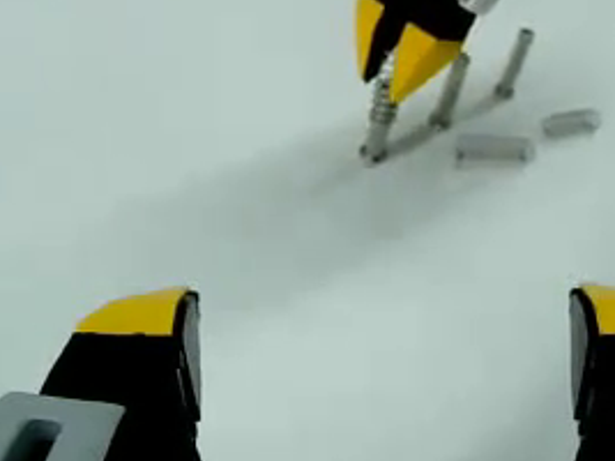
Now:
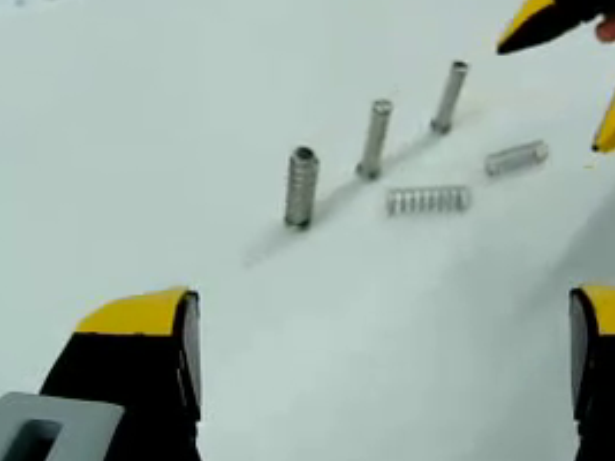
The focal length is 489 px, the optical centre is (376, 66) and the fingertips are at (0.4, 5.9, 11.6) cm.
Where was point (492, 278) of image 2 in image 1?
[543, 236]
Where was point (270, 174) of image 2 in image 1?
[344, 112]
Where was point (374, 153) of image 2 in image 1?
[447, 104]
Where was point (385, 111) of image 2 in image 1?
[464, 63]
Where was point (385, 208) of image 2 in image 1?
[454, 154]
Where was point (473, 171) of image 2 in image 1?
[533, 131]
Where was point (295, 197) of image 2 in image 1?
[373, 129]
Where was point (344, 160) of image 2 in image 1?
[417, 110]
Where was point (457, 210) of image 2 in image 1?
[519, 162]
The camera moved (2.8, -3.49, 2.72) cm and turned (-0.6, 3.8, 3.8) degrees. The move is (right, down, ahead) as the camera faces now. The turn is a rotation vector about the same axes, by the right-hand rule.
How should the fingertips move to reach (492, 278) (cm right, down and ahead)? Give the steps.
Same point in image 1: (543, 236)
Lens distortion: too large to triangulate
Depth by eye ≈ 25.9 cm
Right of the camera ≈ 6.7 cm
Down from the camera ≈ 12.3 cm
Offset = (right, down, depth) − fingertips = (6.7, 12.3, 25.9) − (0.4, 5.9, 11.6) = (6.3, 6.4, 14.3) cm
Between the fingers? no
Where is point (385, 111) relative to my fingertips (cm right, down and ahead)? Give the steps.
Same point in image 1: (464, 63)
Lens distortion: small
Without the rotation = (464, 63) rotated by (0.6, -3.8, -3.8) degrees = (430, 53)
Shift in y = 53 − 111 = -58 px
Pixels from centre = 53 − 66 = -13 px
Depth = (focal length × move down − pixels from centre × move ahead) ÷ shift = (489 × (-3.49) − (-13) × 2.72) ÷ (-58) = (-1706.61 − (-35.36)) ÷ (-58) = -1671.25 ÷ (-58) = 28.8 cm
Right of the camera = (x − centre x) × depth ÷ focal length = (385 − 376) × 28.8 ÷ 489 = 0.5 cm
Down from the camera = (y − centre y) × depth ÷ focal length = (111 − 66) × 28.8 ÷ 489 = 2.7 cm
Offset = (right, down, depth) − fingertips = (0.5, 2.7, 28.8) − (0.4, 5.9, 11.6) = (0.1, -3.2, 17.2) cm
Between the fingers? no
